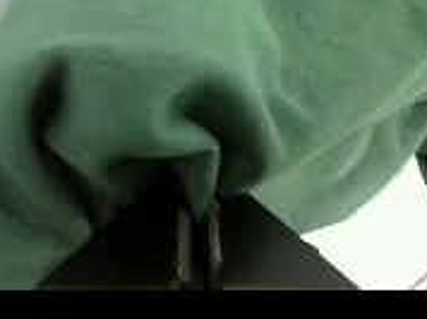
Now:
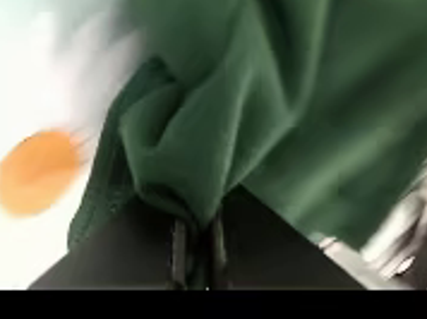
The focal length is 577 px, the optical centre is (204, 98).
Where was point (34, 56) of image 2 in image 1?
out of view
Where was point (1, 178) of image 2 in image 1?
out of view
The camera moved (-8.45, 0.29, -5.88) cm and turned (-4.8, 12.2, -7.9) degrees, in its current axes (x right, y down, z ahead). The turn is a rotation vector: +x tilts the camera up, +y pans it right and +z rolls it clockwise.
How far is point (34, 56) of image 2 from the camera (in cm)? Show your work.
Match in image 1: out of view, so can't triangulate
Estimated depth ~ 18.9 cm
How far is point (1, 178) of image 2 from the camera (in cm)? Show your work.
Match in image 1: out of view, so can't triangulate
Estimated depth ~ 20.5 cm
